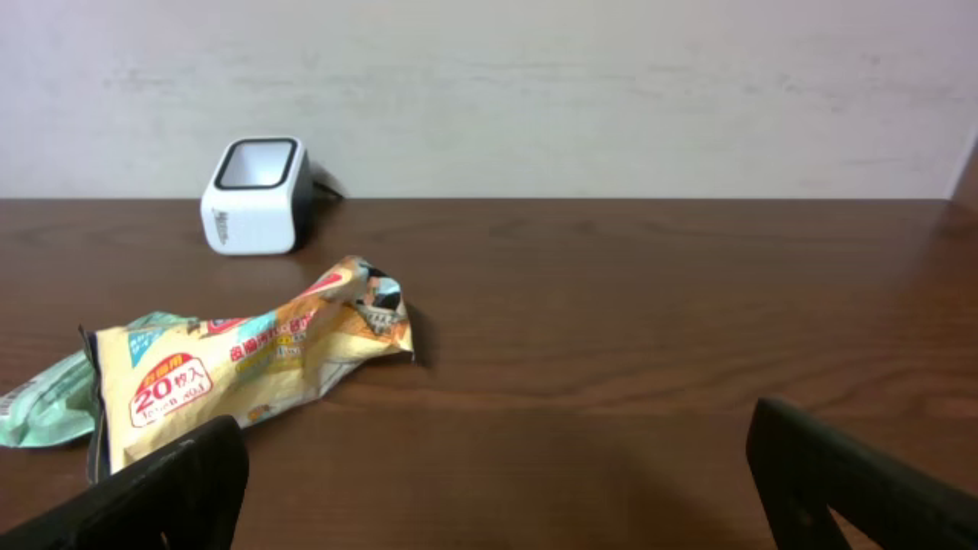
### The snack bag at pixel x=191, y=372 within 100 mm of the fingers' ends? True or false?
false

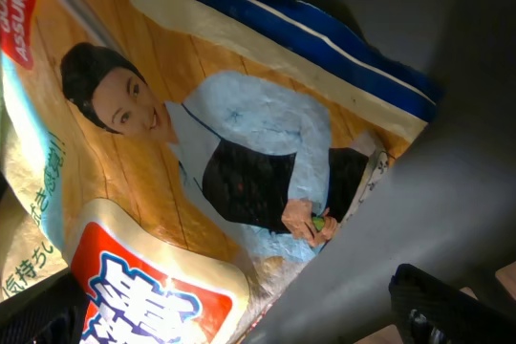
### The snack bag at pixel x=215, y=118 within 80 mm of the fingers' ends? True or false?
true

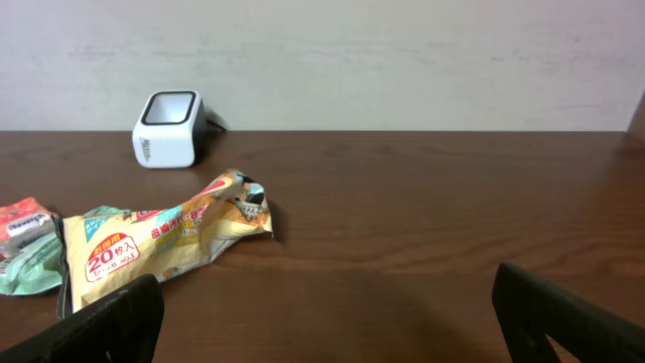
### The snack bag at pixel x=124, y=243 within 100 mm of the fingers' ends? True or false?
false

